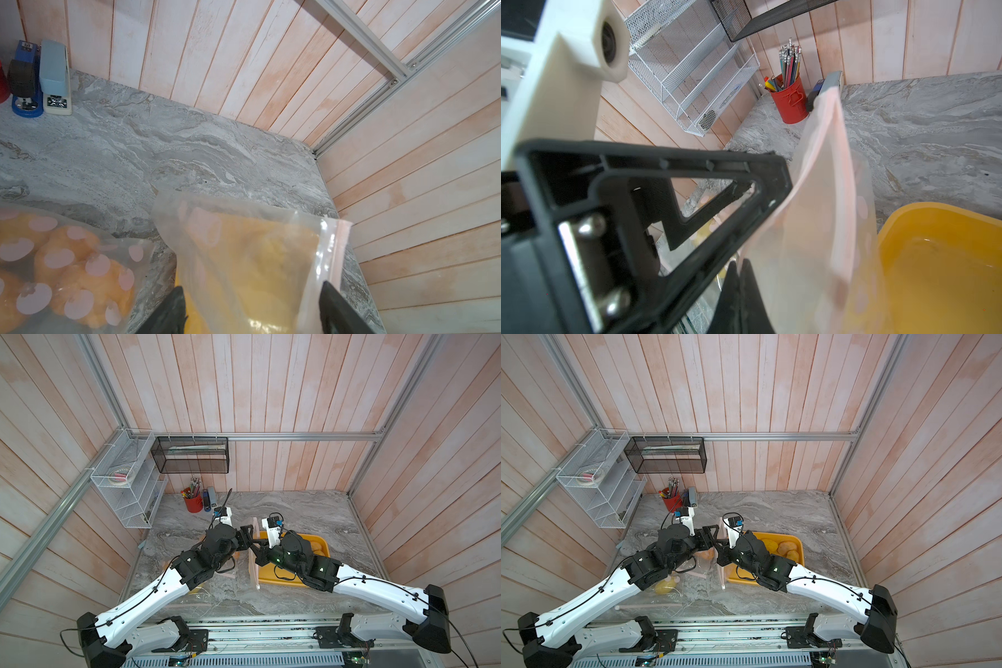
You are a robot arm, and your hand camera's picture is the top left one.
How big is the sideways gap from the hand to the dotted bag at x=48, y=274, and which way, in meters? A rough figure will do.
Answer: 0.22 meters to the left.
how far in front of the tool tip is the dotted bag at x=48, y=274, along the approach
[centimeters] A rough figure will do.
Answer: 8 centimeters.
